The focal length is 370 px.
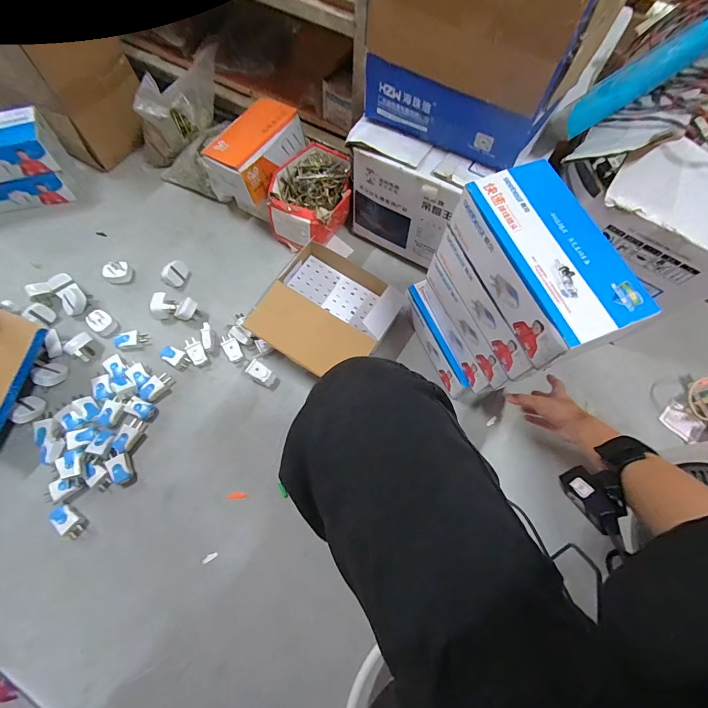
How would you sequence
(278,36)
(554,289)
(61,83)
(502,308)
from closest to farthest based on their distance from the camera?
(554,289) → (502,308) → (61,83) → (278,36)

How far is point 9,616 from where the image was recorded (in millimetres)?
538

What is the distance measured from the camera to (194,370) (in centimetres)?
68.9

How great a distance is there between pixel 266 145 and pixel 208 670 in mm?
851

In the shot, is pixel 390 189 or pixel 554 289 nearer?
pixel 554 289

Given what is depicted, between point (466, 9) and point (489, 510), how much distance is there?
0.542 m

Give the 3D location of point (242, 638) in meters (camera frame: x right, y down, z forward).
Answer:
(-0.163, 0.415, 0.535)

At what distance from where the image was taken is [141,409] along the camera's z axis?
0.643m

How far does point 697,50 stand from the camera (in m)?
0.479

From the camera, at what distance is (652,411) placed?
694 millimetres

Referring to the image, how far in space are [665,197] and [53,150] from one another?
1147 mm

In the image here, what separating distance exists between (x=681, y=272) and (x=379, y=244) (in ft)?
1.685

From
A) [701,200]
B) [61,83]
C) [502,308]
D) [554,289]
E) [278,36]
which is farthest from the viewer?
[278,36]

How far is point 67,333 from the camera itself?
0.714 m

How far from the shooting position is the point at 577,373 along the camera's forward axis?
71.0cm

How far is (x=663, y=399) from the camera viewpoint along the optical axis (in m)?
0.703

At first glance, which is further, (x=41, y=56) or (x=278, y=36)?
(x=278, y=36)

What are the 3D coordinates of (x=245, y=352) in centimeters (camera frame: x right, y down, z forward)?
(-20.8, -0.4, 70.3)

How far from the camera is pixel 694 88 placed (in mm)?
504

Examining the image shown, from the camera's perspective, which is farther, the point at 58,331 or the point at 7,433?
the point at 58,331

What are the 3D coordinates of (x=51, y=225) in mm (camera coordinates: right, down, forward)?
(-662, -280, 799)

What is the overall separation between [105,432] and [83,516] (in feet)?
0.439

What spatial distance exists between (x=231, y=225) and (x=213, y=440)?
47.3cm
